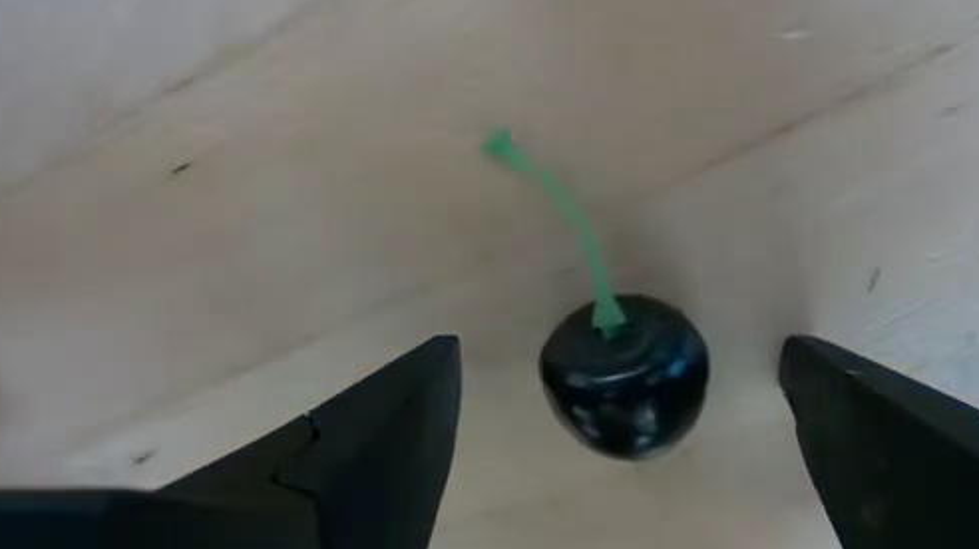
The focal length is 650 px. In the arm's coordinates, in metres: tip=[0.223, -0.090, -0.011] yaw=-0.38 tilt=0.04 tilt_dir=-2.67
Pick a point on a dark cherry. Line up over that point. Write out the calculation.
Dark cherry: at (625, 374)
Where the gripper would land: (608, 361)
Error right in the picture ≈ 0.002 m
Error up in the picture ≈ 0.002 m
Picture right, in the arm's axes = (cos(yaw), sin(yaw)) = (cos(-0.38), sin(-0.38)) = (0.929, -0.371)
Picture up, in the arm's axes = (-sin(yaw), cos(yaw)) = (0.371, 0.929)
Move = error right · picture right + error up · picture up = 0.002 · (0.929, -0.371) + 0.002 · (0.371, 0.929) = (0.003, 0.001) m
Goal = tip + move = (0.223, -0.090) + (0.003, 0.001) = (0.226, -0.089) m
Length of the move = √(0.003² + 0.001²) = 0.003 m
Lined up to begin with (within 0.02 m)? 0.003 < 0.02, so yes
